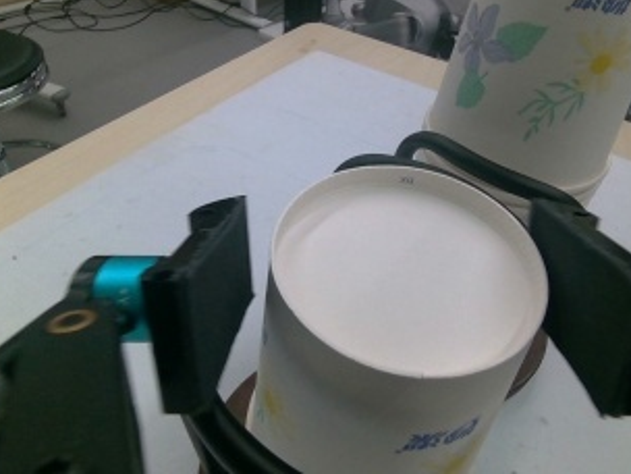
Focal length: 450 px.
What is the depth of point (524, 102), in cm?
14.0
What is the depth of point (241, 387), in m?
0.199
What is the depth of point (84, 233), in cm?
27.0
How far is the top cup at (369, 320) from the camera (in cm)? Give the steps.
True size: about 4.2 cm
Opposite edges: (267, 306), (528, 343)
Size in pixels = sqrt((528 - 267)^2 + (343 - 306)^2) = 264 px
Depth = focal length * true size / size in pixels = 450 * 4.2 / 264 = 7.2 cm
